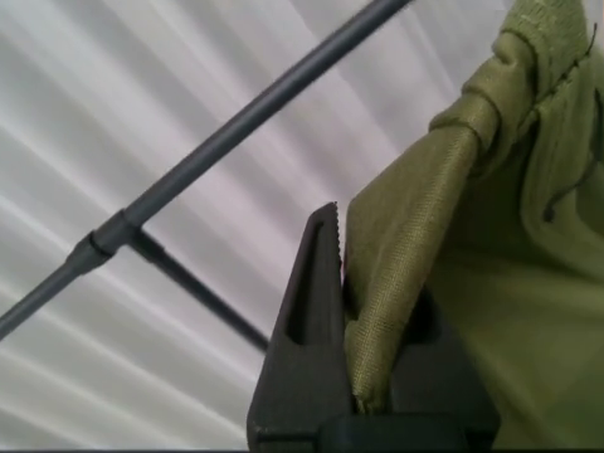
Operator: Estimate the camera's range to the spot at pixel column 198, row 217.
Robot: 108 centimetres.
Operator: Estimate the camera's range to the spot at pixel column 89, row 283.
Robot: 106 centimetres.
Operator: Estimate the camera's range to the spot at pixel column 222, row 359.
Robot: 128 centimetres.
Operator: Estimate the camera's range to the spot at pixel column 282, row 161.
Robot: 103 centimetres.
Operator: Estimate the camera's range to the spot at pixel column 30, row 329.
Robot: 107 centimetres.
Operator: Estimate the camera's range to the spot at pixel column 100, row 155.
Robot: 94 centimetres.
